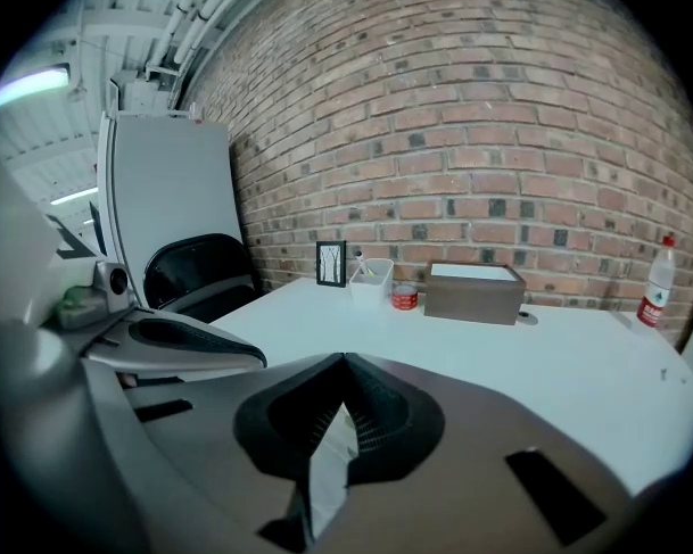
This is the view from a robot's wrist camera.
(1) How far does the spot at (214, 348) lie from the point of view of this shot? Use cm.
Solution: 8.6 cm
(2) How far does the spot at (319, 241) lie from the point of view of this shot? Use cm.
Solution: 57.9 cm
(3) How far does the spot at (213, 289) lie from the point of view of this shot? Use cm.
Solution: 59.3 cm
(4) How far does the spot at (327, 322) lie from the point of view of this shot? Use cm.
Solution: 38.8 cm
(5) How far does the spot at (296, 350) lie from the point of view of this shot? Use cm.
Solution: 30.7 cm
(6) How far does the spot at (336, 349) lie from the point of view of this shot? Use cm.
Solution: 30.1 cm
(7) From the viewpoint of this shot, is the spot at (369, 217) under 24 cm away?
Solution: no
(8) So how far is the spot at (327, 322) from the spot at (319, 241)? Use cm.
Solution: 30.0 cm
